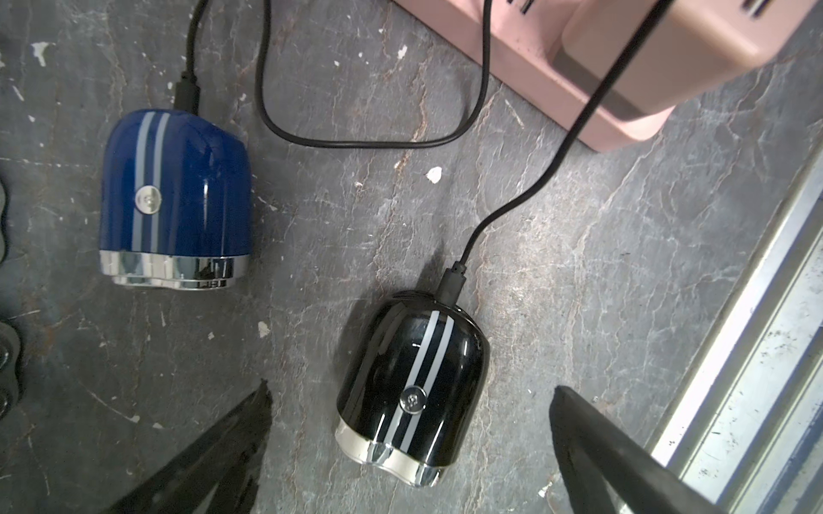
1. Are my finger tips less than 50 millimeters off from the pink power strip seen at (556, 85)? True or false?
false
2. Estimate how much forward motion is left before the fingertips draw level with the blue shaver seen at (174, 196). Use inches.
About 1.7 inches.
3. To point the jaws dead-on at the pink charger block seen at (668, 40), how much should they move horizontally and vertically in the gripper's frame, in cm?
It's 6.4 centimeters right and 9.9 centimeters up.
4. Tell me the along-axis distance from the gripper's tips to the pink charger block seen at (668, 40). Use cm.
I'd say 2.2 centimeters.
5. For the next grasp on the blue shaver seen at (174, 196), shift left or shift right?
Easy: left.
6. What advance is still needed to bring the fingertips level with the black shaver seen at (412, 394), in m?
0.012 meters.
